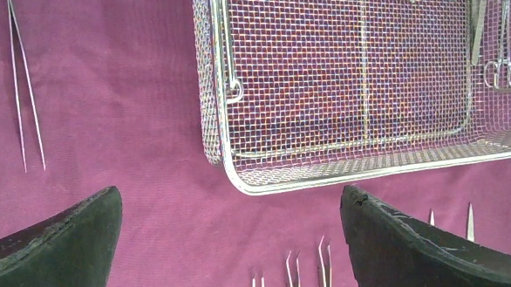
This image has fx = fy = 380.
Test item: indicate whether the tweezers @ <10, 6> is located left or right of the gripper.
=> left
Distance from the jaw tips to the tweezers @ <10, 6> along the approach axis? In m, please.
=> 0.155m
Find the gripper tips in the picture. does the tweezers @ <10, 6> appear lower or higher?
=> higher
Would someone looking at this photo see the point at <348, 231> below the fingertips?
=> yes
